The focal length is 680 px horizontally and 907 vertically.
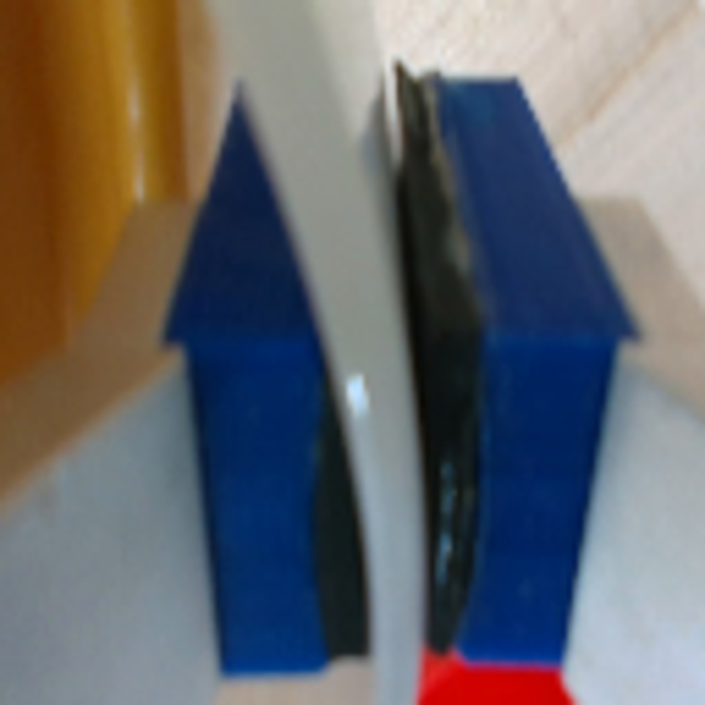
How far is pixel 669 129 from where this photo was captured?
217 mm

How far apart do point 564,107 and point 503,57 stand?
2.4 centimetres

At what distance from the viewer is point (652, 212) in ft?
0.751

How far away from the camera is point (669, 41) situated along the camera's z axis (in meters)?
0.207

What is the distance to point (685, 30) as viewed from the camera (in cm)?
20.6

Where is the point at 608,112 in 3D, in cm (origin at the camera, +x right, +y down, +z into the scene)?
(8.0, -5.6, 21.4)

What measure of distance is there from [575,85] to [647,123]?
0.086 feet

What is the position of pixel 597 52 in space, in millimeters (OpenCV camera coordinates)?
(73, -67, 207)

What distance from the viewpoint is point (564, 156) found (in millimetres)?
220

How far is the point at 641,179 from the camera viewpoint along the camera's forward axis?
0.224 metres

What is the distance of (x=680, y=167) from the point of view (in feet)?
0.732

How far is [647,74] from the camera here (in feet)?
0.688

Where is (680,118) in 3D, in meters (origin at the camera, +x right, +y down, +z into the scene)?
(0.103, -0.055, 0.216)

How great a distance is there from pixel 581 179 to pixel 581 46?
0.032 m

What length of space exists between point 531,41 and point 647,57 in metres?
0.036

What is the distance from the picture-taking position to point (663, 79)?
21.1cm

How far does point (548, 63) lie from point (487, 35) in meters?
0.020
